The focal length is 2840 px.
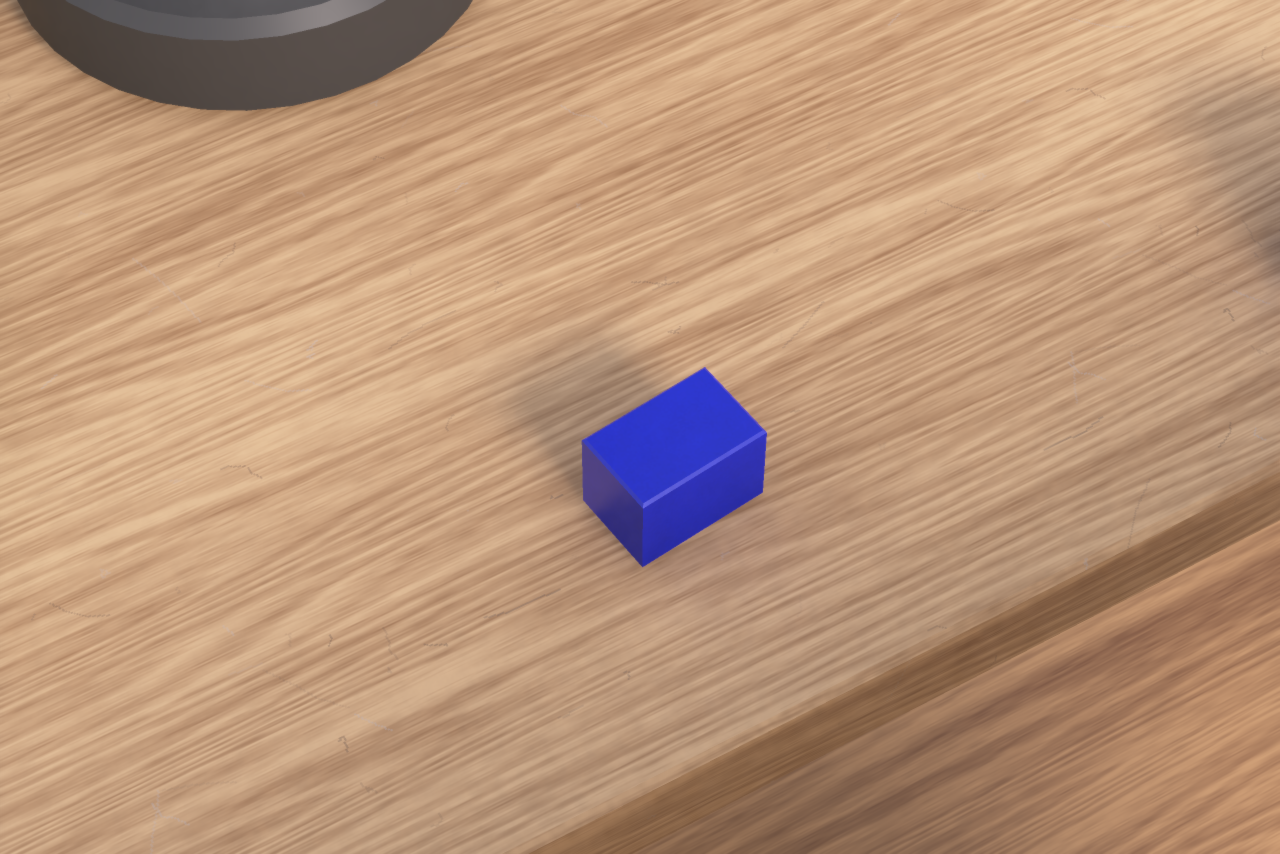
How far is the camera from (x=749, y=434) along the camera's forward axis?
67.0cm

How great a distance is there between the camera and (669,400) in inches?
26.62

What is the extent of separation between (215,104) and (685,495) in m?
0.18

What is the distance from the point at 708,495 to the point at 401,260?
115 millimetres

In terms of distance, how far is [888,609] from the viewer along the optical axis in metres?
0.67

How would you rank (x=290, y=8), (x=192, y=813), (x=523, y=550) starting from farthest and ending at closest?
(x=290, y=8)
(x=523, y=550)
(x=192, y=813)

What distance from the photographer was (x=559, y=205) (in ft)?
2.45

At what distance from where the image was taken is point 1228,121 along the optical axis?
764 millimetres

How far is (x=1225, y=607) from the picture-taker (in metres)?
1.48

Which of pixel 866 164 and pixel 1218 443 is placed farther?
pixel 866 164

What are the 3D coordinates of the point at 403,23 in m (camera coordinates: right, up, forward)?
(-0.063, 0.108, 0.758)

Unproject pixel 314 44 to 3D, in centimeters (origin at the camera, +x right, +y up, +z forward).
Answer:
(-8.5, 10.0, 74.6)

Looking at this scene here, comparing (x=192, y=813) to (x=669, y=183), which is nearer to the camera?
(x=192, y=813)

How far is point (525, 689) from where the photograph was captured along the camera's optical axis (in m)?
0.66

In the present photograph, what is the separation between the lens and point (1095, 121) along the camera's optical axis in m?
0.76

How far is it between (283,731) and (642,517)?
0.10 metres

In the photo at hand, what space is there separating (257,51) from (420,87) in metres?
0.05
